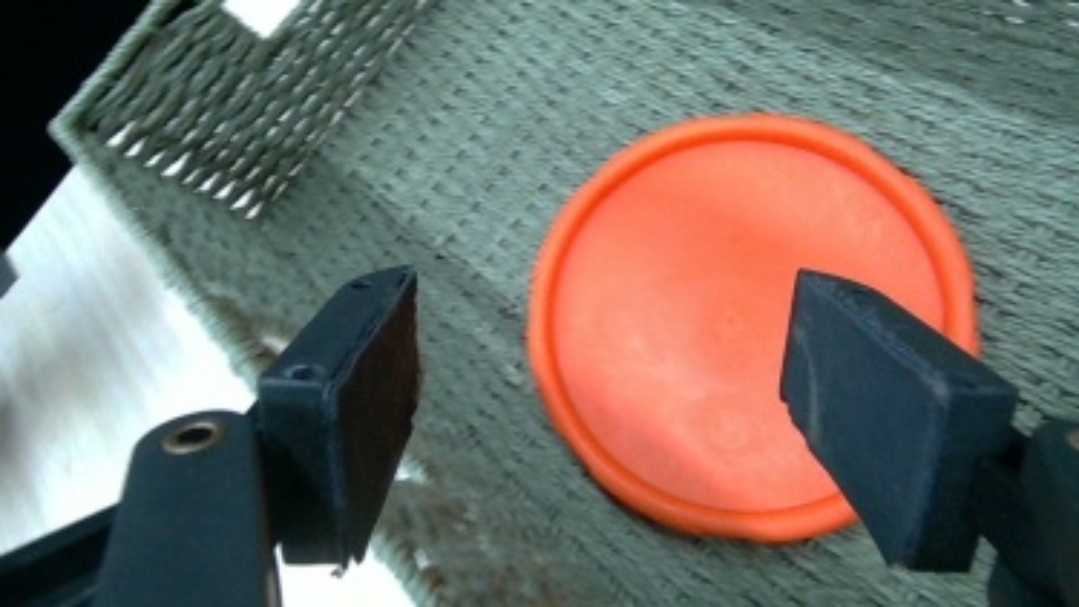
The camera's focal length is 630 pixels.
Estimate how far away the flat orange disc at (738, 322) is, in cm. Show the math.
Actual size ≈ 15.1 cm
Endpoints: (613, 496), (866, 147)
Size in pixels = √((866 − 613)² + (496 − 147)²) = 431 px
Depth = focal length × actual size / size in pixels = 630 × 15.1 / 431 = 22.1 cm
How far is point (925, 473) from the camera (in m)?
0.07
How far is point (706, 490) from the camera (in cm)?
20.9
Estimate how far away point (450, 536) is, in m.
0.16
